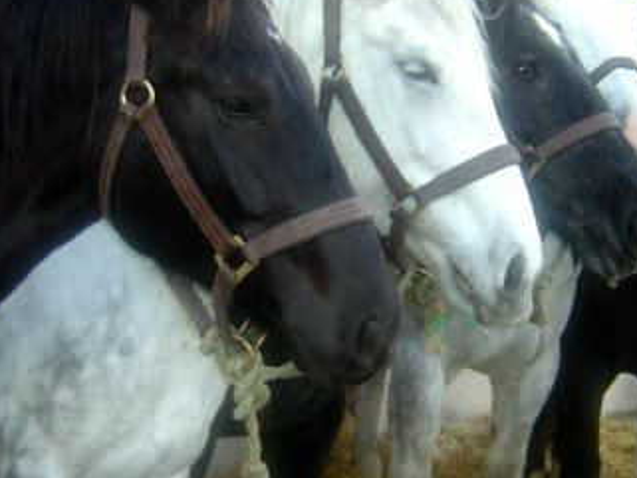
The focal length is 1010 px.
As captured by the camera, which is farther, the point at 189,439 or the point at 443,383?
the point at 443,383

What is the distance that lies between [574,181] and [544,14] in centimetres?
68

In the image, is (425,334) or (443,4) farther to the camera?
(425,334)

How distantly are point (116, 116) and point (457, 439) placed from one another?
4.01m

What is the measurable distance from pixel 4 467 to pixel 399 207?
104cm

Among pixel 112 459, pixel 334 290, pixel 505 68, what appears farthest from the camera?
pixel 505 68

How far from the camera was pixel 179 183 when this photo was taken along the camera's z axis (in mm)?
1798

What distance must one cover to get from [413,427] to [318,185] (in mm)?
1663

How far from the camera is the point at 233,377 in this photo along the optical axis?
212 cm

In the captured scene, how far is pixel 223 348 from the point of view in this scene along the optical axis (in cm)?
207

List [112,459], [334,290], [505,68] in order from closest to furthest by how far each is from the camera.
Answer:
[334,290], [112,459], [505,68]

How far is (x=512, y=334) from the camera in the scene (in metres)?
3.35

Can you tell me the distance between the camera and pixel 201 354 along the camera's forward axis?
7.38 feet

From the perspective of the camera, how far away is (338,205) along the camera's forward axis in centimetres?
179

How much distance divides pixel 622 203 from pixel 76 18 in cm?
176

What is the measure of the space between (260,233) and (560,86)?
5.16 feet

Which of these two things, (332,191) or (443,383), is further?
(443,383)

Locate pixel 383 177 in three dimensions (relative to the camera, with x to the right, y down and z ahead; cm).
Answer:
(16, -15, 244)

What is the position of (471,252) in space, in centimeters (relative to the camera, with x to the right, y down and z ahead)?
(35, 3, 233)

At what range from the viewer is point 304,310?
70.2 inches

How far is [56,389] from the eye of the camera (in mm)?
2173

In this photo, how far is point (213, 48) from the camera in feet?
5.89

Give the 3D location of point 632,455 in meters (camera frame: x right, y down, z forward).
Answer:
(1.77, 1.22, 5.64)
